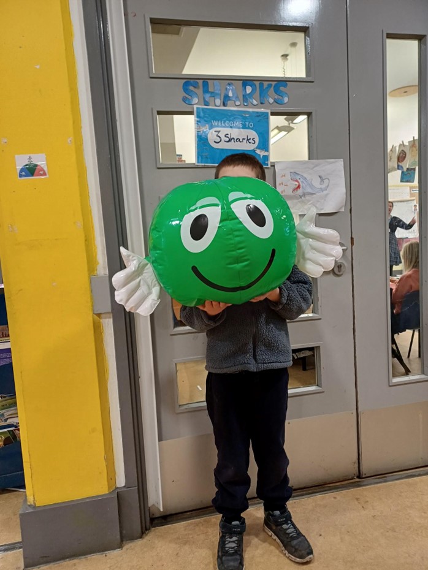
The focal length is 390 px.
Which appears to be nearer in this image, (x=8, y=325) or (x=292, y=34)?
(x=8, y=325)

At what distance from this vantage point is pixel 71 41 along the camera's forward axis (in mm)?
1204

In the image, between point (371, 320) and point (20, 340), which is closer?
point (20, 340)

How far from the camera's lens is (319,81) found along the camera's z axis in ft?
4.78

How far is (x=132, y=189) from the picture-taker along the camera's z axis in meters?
1.31

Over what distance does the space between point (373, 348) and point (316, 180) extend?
724 millimetres

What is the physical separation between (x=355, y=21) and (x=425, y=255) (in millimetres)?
957

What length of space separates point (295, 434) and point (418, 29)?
168 cm

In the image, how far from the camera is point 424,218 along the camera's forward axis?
1.64 m

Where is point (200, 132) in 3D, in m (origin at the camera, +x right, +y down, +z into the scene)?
(-0.05, -0.54, 1.38)

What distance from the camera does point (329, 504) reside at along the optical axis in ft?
4.91

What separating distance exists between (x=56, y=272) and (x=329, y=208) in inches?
40.2

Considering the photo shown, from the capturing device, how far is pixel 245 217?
85 cm

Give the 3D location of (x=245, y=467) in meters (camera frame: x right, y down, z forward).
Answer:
(0.10, 0.58, 1.25)

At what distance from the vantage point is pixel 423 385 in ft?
5.47

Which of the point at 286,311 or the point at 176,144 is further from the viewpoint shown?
the point at 176,144

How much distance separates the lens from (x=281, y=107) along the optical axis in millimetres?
1442

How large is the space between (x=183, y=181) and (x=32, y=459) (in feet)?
3.55

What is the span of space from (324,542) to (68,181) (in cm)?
146

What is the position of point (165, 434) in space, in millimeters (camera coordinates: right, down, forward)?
(-181, 563, 1459)

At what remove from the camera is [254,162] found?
1171 millimetres
